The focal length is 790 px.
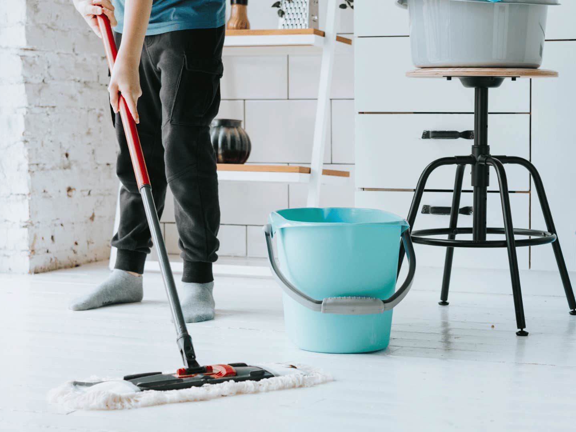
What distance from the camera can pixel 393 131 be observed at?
7.09 feet

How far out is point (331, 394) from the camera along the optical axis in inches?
49.9

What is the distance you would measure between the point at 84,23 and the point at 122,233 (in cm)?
115

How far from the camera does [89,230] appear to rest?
283 cm

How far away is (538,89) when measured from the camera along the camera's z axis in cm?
209

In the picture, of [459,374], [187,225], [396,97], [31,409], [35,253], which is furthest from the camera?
[35,253]

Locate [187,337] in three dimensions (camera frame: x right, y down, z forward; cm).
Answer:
(-16, 19, 126)

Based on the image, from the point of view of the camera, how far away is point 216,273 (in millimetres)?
2446

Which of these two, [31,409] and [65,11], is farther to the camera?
[65,11]

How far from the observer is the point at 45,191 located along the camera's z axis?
2.60 metres

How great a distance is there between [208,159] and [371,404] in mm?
794

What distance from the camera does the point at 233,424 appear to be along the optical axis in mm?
1115

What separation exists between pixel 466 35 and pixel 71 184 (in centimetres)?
156

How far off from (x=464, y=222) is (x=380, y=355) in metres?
0.77

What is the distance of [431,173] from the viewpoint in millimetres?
2109

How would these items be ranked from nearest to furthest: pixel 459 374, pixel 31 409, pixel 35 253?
pixel 31 409 → pixel 459 374 → pixel 35 253

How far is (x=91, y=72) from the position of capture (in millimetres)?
2814

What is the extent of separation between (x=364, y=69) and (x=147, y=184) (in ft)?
3.15

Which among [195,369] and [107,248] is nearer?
[195,369]

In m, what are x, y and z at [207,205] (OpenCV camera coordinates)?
(-0.19, -0.02, 1.81)

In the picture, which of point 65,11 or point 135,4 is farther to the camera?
point 65,11

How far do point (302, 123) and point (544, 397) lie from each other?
5.59 ft

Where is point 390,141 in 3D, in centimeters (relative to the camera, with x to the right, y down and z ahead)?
(28, -20, 216)
